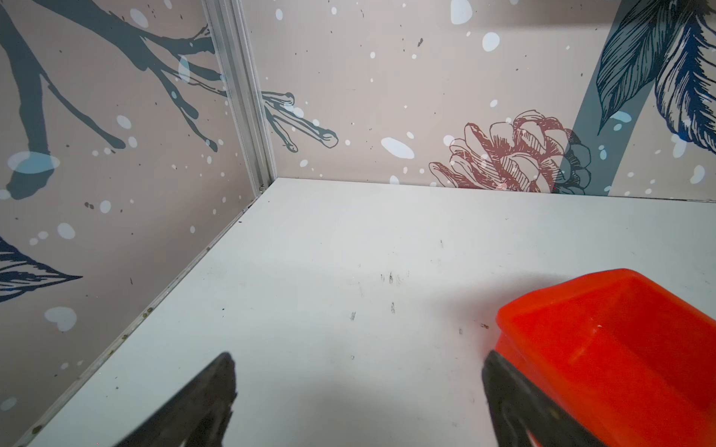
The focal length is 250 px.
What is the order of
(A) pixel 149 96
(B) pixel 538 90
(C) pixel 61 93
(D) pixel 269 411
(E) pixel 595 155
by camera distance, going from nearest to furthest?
(D) pixel 269 411 < (C) pixel 61 93 < (A) pixel 149 96 < (B) pixel 538 90 < (E) pixel 595 155

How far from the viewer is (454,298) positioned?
0.26 metres

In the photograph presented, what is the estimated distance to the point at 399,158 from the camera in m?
0.47

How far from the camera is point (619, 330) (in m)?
0.21

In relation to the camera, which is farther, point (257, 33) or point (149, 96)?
point (257, 33)

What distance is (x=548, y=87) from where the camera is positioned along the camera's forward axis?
1.265ft

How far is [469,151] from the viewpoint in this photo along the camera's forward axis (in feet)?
1.47

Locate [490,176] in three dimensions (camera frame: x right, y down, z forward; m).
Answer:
(0.243, -0.082, 0.464)

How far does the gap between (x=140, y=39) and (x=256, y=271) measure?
0.28 m

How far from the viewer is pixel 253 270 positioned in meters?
0.29

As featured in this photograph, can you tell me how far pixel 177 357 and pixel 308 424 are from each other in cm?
12.9

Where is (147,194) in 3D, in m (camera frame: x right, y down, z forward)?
(-0.260, -0.034, 0.307)

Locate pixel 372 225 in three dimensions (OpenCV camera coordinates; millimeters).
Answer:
(21, 3, 358)

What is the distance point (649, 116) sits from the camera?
0.38 m

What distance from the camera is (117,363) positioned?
0.21 meters

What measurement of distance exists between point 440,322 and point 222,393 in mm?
196

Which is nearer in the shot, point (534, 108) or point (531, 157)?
point (534, 108)

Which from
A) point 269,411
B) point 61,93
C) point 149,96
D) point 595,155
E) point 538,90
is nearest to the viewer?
point 269,411

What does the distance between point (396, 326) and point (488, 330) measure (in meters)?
0.08

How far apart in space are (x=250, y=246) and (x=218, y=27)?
0.32 m

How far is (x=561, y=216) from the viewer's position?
36.4 cm

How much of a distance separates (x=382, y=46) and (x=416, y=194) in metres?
0.22
